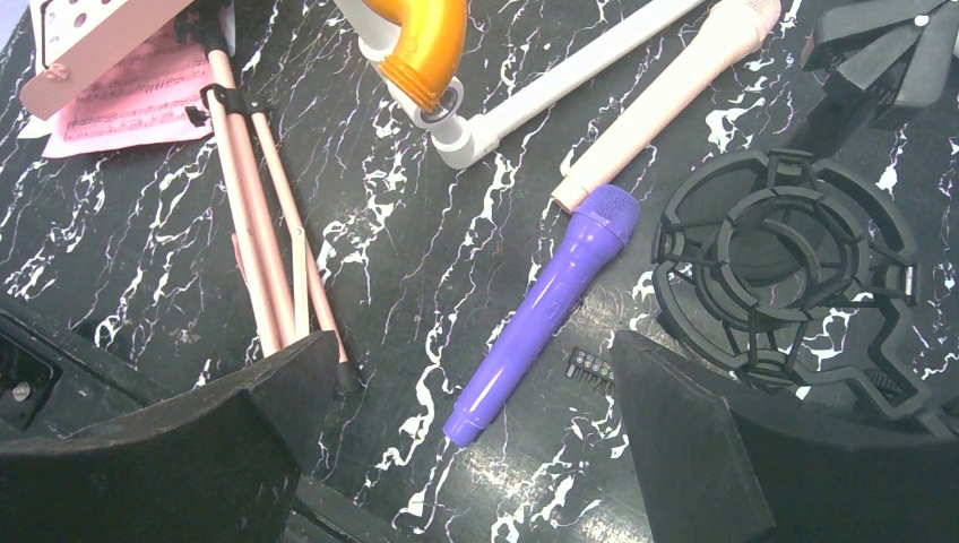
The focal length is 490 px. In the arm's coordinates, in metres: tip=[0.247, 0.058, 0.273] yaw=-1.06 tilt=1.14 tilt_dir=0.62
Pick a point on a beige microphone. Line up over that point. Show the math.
Beige microphone: pixel (741, 22)
Spot straight below the gripper: (547, 379)
Offset right in the image ~ 0.167 m
Offset up in the image ~ 0.267 m
Image right, in the arm's axes = (cos(yaw), sin(yaw)) = (cos(-1.06), sin(-1.06)) = (0.489, -0.872)
Image up, in the arm's axes = (-sin(yaw), cos(yaw)) = (0.872, 0.489)
Move = offset right * image right + offset up * image up = 0.167 * (0.489, -0.872) + 0.267 * (0.872, 0.489) = (0.314, -0.015) m
New position = tip + move = (0.247, 0.058) + (0.314, -0.015) = (0.561, 0.043) m
Distance to move = sqrt(0.314**2 + (-0.015)**2) = 0.314 m
Lined up to begin with (within 0.02 m)? 0.314 >= 0.02, so no
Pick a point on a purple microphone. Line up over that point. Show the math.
Purple microphone: pixel (604, 220)
Spot straight below the gripper: (547, 379)
Offset right in the image ~ 0.051 m
Offset up in the image ~ 0.113 m
Image right, in the arm's axes = (cos(yaw), sin(yaw)) = (cos(-1.06), sin(-1.06)) = (0.489, -0.872)
Image up, in the arm's axes = (-sin(yaw), cos(yaw)) = (0.872, 0.489)
Move = offset right * image right + offset up * image up = 0.051 * (0.489, -0.872) + 0.113 * (0.872, 0.489) = (0.123, 0.011) m
New position = tip + move = (0.247, 0.058) + (0.123, 0.011) = (0.370, 0.069) m
Distance to move = sqrt(0.123**2 + 0.011**2) = 0.123 m
Lined up to begin with (within 0.02 m)? 0.123 >= 0.02, so no
